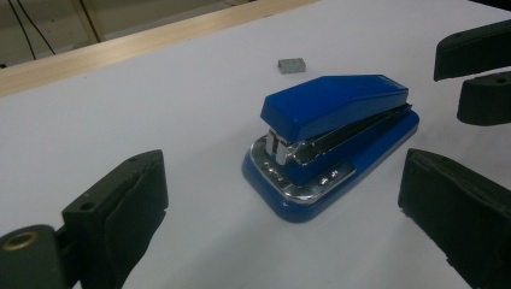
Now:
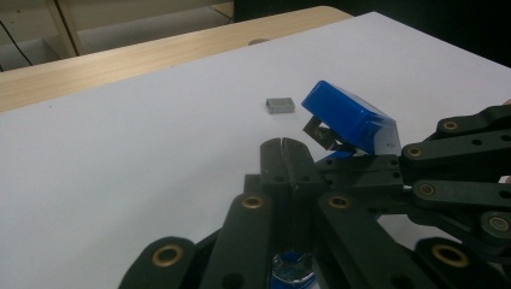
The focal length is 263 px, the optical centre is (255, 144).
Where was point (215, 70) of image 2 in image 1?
[228, 40]
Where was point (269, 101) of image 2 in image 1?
[281, 62]
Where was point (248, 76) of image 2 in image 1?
[261, 43]
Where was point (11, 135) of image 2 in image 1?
[54, 101]
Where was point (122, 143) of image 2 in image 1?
[146, 103]
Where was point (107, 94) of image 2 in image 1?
[132, 65]
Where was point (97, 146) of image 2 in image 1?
[125, 106]
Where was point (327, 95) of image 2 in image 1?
moved
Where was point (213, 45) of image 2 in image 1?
[227, 22]
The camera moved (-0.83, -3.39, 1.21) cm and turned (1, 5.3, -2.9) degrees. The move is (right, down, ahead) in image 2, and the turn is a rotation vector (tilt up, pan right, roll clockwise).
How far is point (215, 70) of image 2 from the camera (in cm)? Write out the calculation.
Same point in image 1: (228, 40)
Lens distortion: small
With the camera's turn undone = (228, 40) rotated by (-1, -5.3, 2.9) degrees = (209, 42)
Parallax in y = 42 - 70 = -28 px
Pixels from centre = 42 - 144 = -102 px
Depth = (focal length * move down - pixels from centre * move ahead) / parallax = (263 * (-3.39) - (-102) * 1.21) / (-28) = (-891.57 - (-123.42)) / (-28) = -768.15 / (-28) = 27.4 cm
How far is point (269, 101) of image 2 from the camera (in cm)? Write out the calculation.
Same point in image 1: (281, 62)
Lens distortion: small
With the camera's turn undone = (281, 62) rotated by (-1, -5.3, 2.9) degrees = (260, 68)
Parallax in y = 68 - 101 = -33 px
Pixels from centre = 68 - 144 = -76 px
Depth = (focal length * move down - pixels from centre * move ahead) / parallax = (263 * (-3.39) - (-76) * 1.21) / (-33) = (-891.57 - (-91.96)) / (-33) = -799.61 / (-33) = 24.2 cm
